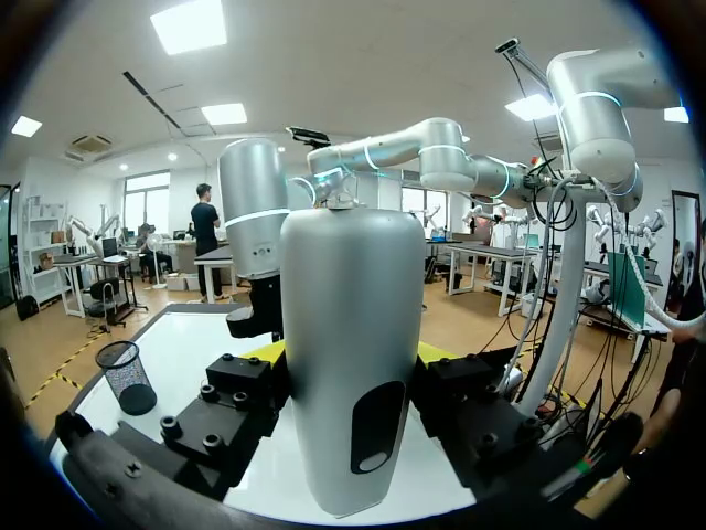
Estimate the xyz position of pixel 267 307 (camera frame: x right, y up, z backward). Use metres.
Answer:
(-0.116, -0.068, -0.300)

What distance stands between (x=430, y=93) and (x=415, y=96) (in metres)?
0.211

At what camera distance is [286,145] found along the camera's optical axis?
3923mm

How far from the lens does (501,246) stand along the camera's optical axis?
5038 mm

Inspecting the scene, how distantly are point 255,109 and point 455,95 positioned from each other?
2627 mm

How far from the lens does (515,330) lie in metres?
1.952

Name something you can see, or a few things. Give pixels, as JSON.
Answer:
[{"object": "mesh cup", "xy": [124, 375]}, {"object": "probe", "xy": [354, 332]}]

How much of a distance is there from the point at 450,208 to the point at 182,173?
663.1 centimetres

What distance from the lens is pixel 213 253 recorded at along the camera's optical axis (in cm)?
186.0

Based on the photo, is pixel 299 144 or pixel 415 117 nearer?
pixel 415 117

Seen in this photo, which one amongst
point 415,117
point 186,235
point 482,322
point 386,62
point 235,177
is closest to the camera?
point 235,177

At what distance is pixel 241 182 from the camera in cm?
26.7

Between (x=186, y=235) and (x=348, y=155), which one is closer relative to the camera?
(x=348, y=155)

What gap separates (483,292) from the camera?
3.373 m

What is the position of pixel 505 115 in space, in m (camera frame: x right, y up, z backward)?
(2.146, 1.992, -2.274)

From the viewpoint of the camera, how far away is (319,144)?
1505mm

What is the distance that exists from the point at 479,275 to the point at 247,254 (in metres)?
5.062

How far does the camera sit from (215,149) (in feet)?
11.836
